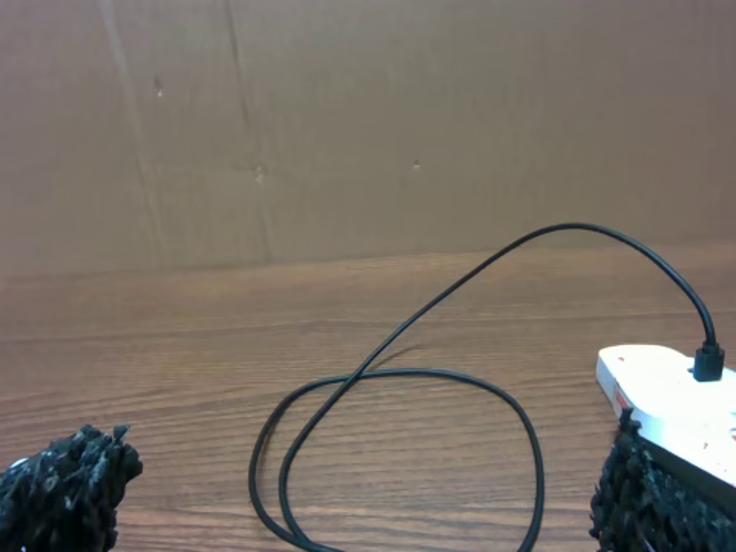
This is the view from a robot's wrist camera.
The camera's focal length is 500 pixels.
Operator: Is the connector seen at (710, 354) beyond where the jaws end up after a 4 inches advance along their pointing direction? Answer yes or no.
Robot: Yes
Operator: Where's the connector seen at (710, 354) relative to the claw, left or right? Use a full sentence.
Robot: The side of the gripper that the connector seen at (710, 354) is on is the right.
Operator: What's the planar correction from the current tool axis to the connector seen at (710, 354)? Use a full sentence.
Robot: It's 7.7 inches right and 3.5 inches down in the gripper's frame.
